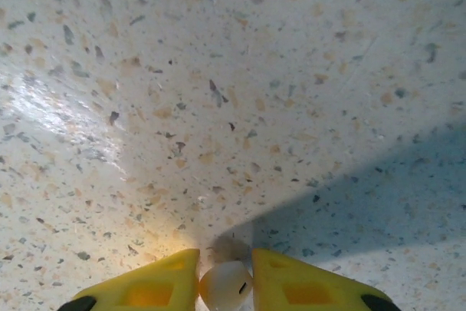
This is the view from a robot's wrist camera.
What is the distance between the camera and the glossy white earbud @ (x=222, y=286)?
A) 5.6 cm
B) 8.9 cm
Answer: B
The glossy white earbud @ (x=222, y=286) sideways from the fingers: how far?
Answer: Left by 0.1 cm.
